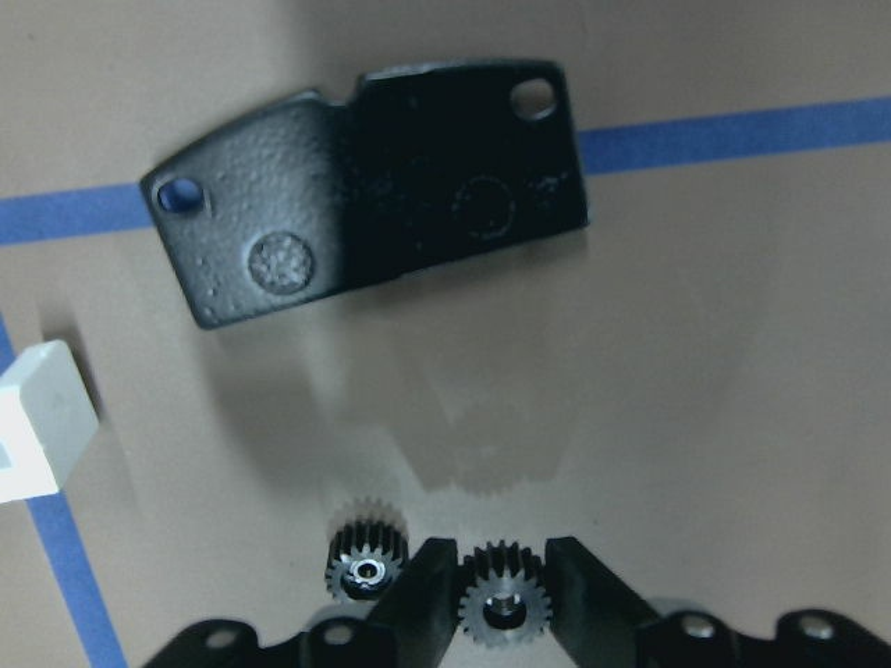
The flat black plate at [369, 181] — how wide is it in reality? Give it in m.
Best guess: 0.038m.
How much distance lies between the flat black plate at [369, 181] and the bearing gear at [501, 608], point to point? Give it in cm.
The distance is about 9.8cm.
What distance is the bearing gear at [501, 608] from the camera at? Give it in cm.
That's 14.5cm.
